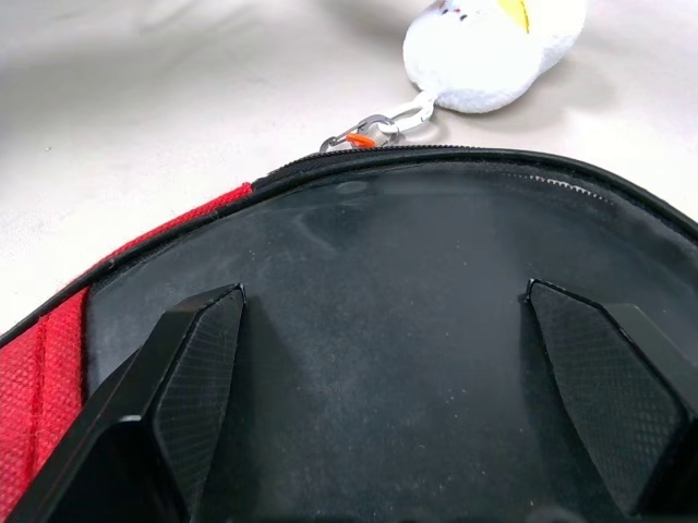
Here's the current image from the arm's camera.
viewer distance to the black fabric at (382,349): 98 millimetres.
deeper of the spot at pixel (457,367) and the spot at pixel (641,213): The spot at pixel (641,213).
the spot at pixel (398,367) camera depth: 95 millimetres.
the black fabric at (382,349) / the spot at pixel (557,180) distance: 74 millimetres.
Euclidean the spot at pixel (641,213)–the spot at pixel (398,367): 83 millimetres.
